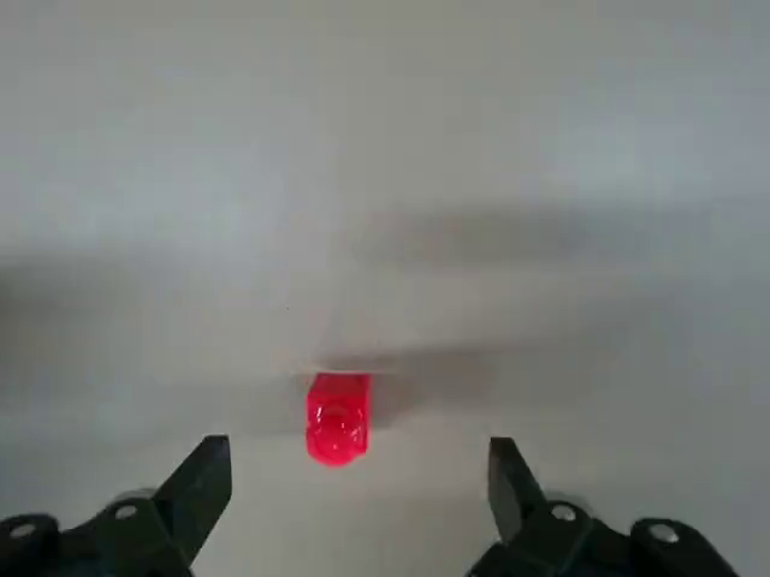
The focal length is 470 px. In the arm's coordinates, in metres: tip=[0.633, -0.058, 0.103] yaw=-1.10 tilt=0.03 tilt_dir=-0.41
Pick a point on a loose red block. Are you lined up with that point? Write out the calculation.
Loose red block: pixel (339, 416)
Spot straight below the gripper: (370, 368)
Offset right in the picture ≈ -0.014 m
Offset up in the picture ≈ -0.016 m
Picture right, in the arm's axes = (cos(yaw), sin(yaw)) = (cos(-1.10), sin(-1.10)) = (0.454, -0.891)
Picture up, in the arm's axes = (-sin(yaw), cos(yaw)) = (0.891, 0.454)
Move = offset right * picture right + offset up * picture up = -0.014 * (0.454, -0.891) + (-0.016) * (0.891, 0.454) = (-0.021, 0.005) m
Target = tip + move = (0.633, -0.058) + (-0.021, 0.005) = (0.612, -0.053) m
Length of the move = sqrt((-0.021)^2 + 0.005^2) = 0.022 m
Lined up (within 0.02 m)? 0.022 >= 0.02, so no
